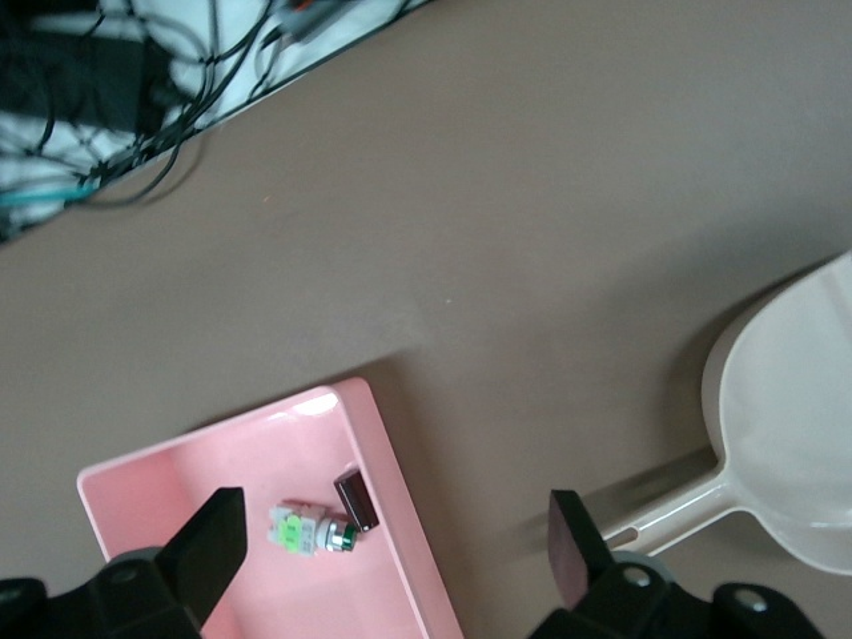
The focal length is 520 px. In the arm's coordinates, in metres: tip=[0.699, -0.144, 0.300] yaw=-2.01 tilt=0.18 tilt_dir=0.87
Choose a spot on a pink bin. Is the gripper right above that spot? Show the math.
Pink bin: pixel (285, 449)
Where the gripper would land: (478, 379)
Offset right in the image ≈ -0.186 m
Offset up in the image ≈ -0.069 m
Image right, in the arm's axes = (cos(yaw), sin(yaw)) = (cos(-2.01), sin(-2.01)) = (-0.425, -0.905)
Image up, in the arm's axes = (-sin(yaw), cos(yaw)) = (0.905, -0.425)
Move = offset right × image right + offset up × image up = -0.186 × (-0.425, -0.905) + (-0.069) × (0.905, -0.425) = (0.017, 0.198) m
New position = tip + move = (0.699, -0.144) + (0.017, 0.198) = (0.716, 0.054) m
Length of the move = √(0.017² + 0.198²) = 0.199 m
Lined up (within 0.02 m)? 0.199 ≥ 0.02, so no
